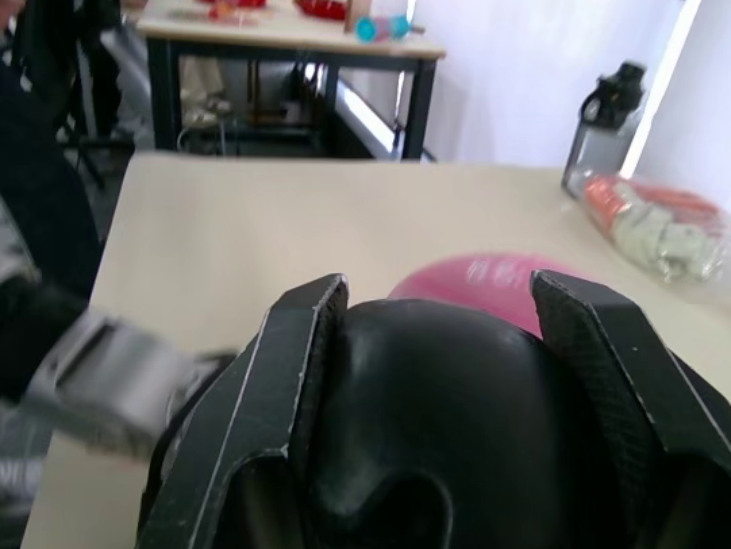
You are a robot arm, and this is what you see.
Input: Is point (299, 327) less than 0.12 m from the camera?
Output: Yes
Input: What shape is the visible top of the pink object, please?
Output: Its visible top is rounded, like a dome.
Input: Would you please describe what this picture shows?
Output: A black gripper is in front of a rounded pink object on a pale tabletop, with a bottle and a clear bag of red and whitish items to the right and another table in the background.
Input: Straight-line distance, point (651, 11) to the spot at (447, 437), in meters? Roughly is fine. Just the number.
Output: 1.08
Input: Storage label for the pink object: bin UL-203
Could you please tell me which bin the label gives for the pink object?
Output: Bin UL-203
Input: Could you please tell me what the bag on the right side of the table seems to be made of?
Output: The bag seems to be made of clear plastic.
